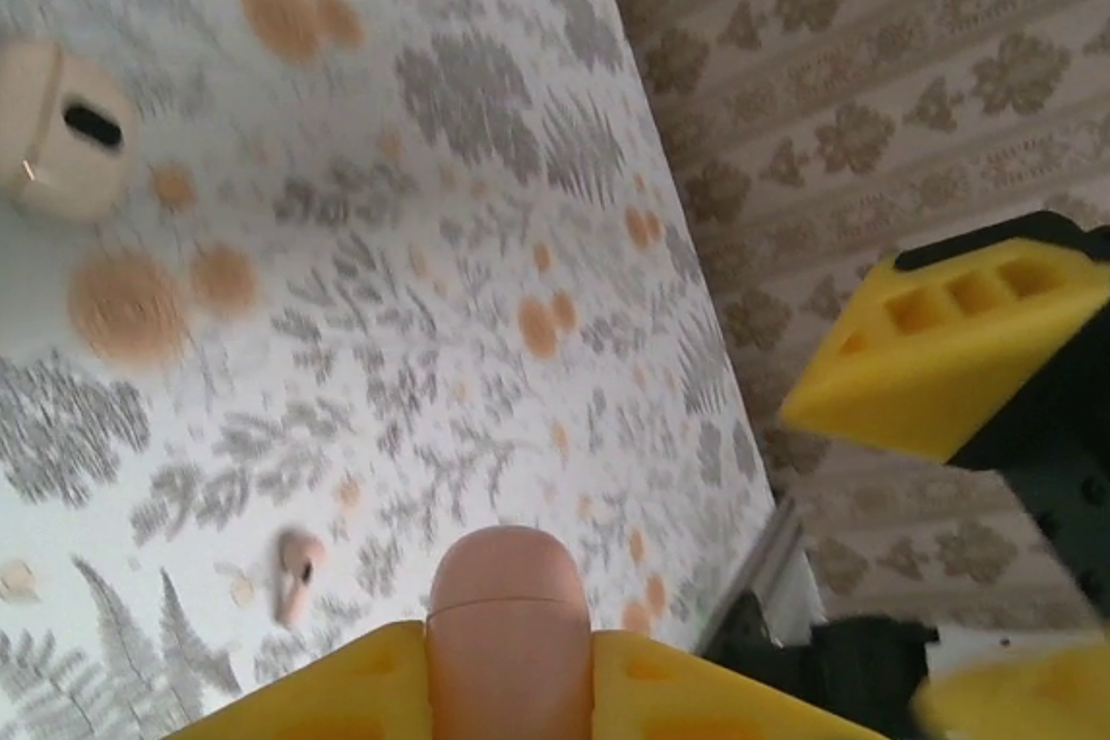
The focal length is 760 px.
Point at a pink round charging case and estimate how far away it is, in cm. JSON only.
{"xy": [504, 632], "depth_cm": 8.2}
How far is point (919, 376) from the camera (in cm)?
14.4
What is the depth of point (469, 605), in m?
0.085
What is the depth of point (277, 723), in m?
0.069
